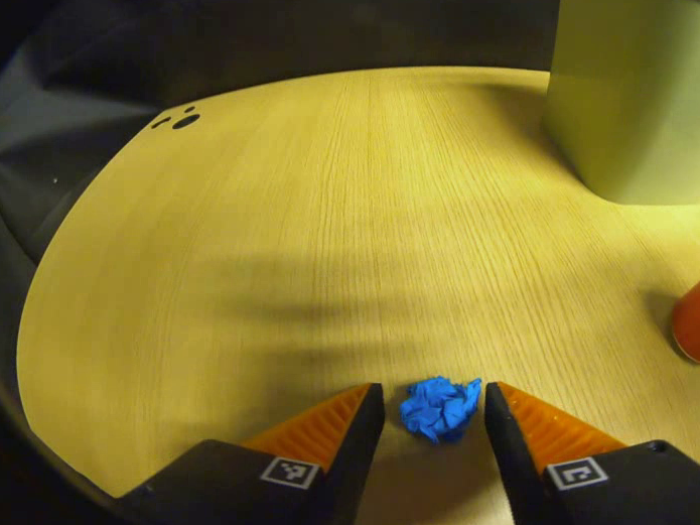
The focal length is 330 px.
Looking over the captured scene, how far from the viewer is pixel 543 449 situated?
0.07m

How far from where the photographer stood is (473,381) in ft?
0.46

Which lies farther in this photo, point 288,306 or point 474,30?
point 474,30

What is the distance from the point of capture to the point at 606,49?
0.453ft

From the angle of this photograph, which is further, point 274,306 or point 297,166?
point 297,166

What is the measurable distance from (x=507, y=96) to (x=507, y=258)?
1.086 feet

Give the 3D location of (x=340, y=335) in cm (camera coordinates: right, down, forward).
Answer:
(-0.6, 4.5, 17.6)

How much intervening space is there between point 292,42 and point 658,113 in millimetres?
520

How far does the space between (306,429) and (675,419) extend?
0.665 feet

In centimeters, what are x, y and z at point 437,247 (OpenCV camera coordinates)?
(5.7, -1.1, 20.4)

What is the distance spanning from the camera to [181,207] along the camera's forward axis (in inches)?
10.99

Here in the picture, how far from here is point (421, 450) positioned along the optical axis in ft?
0.42

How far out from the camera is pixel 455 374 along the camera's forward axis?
15.0 cm

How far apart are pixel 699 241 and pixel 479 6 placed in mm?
497

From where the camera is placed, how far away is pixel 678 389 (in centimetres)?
10.2

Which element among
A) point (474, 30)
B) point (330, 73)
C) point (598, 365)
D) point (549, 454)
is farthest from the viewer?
point (330, 73)

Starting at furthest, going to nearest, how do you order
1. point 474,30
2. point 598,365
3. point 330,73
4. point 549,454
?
point 330,73 → point 474,30 → point 598,365 → point 549,454

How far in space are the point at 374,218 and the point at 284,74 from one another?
0.44 meters

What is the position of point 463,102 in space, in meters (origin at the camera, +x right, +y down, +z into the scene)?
(0.135, -0.236, 0.349)

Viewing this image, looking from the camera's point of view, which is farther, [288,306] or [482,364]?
[288,306]

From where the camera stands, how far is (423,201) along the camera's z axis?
0.23 meters

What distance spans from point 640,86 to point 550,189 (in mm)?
130

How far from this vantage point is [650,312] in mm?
140
